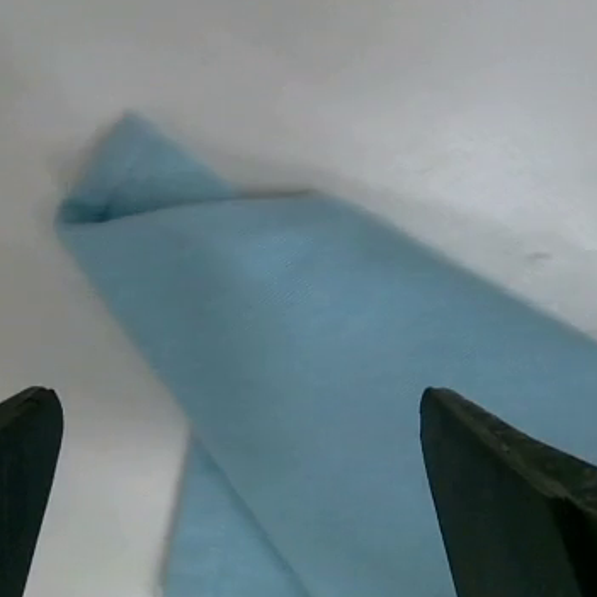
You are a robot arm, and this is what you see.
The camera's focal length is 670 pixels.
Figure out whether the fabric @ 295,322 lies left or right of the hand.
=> Looks like right.
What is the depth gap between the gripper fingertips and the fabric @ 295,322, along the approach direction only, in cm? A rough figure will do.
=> Roughly 8 centimetres ahead of the tips.
